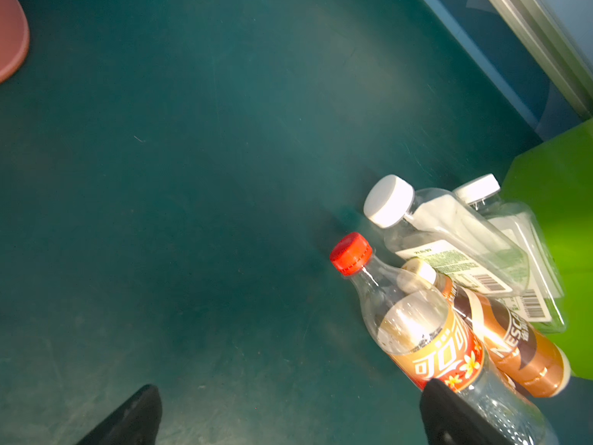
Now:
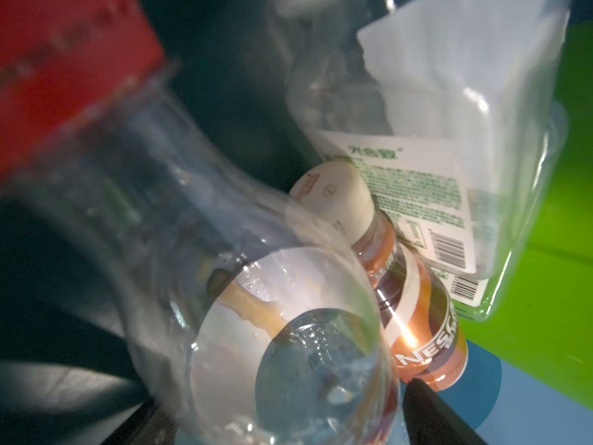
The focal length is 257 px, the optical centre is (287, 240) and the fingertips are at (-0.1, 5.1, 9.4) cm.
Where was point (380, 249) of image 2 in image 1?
[445, 287]
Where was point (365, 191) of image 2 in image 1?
[428, 266]
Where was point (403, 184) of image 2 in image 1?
[442, 258]
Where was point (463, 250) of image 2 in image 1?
[492, 278]
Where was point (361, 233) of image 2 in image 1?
[432, 281]
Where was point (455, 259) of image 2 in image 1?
[495, 285]
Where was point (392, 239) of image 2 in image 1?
[451, 283]
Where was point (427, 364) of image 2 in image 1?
[515, 350]
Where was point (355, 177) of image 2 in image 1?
[421, 262]
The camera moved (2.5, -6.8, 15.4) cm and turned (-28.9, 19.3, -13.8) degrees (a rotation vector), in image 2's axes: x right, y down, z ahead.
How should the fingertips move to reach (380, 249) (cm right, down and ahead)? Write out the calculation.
Match in image 1: (445, 287)
Lens distortion: small, but non-square pixels can throw off triangulation
Depth ≈ 9.6 cm
Right of the camera = (x - centre x) · depth / focal length = (380 - 287) · 9.6 / 257 = 3.5 cm
Down from the camera = (y - centre y) · depth / focal length = (249 - 240) · 9.6 / 257 = 0.3 cm
Offset = (right, down, depth) - fingertips = (3.5, 0.3, 9.6) - (-0.1, 5.1, 9.4) = (3.6, -4.8, 0.2) cm
Would closing now pinch that exact spot? no
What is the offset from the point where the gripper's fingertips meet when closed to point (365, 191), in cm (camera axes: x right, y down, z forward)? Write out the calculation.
Match in image 1: (428, 266)
Lens distortion: small, but non-square pixels can throw off triangulation
Depth ≈ 9.0 cm
Right of the camera = (x - centre x) · depth / focal length = (365 - 287) · 9.0 / 257 = 2.7 cm
Down from the camera = (y - centre y) · depth / focal length = (191 - 240) · 9.0 / 257 = -1.7 cm
Offset = (right, down, depth) - fingertips = (2.7, -1.7, 9.0) - (-0.1, 5.1, 9.4) = (2.8, -6.8, -0.4) cm
Would closing now pinch that exact spot? no
